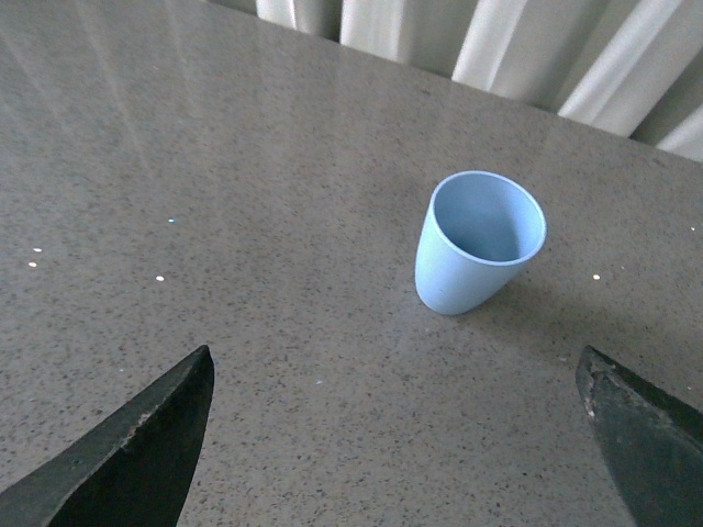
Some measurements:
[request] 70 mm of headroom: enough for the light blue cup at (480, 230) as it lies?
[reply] no
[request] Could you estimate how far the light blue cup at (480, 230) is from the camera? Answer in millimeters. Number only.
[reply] 344
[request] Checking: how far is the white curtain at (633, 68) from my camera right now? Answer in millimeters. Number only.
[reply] 439
